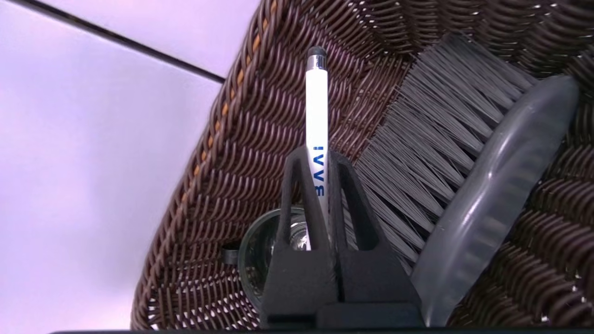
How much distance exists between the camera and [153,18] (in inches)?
5.06

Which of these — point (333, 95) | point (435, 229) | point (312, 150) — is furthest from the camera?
point (333, 95)

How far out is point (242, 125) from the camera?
7.18 inches

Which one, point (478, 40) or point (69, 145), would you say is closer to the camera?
point (69, 145)

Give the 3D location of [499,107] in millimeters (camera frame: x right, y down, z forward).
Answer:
(97, -30, 142)

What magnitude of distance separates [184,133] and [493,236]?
0.554 feet

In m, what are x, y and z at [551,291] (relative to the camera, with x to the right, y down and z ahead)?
(0.103, 0.050, 0.120)

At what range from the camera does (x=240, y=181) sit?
204 mm

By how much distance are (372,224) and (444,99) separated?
0.097 meters

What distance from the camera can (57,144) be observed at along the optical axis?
0.129 metres

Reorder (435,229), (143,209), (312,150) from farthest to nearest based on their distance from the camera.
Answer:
(143,209) > (435,229) > (312,150)

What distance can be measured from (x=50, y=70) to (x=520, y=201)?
0.690 feet

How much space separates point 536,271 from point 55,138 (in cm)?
21.9

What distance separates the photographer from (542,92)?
0.127m

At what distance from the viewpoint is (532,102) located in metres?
0.126

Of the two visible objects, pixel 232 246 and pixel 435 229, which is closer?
pixel 435 229

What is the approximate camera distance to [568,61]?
140 mm

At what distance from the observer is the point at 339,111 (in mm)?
234

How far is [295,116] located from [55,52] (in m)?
0.132

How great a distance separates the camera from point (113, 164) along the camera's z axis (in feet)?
0.496

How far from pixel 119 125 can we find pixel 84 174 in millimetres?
29

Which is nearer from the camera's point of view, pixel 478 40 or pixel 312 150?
pixel 312 150

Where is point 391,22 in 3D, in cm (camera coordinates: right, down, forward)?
(5.9, -9.1, 18.4)
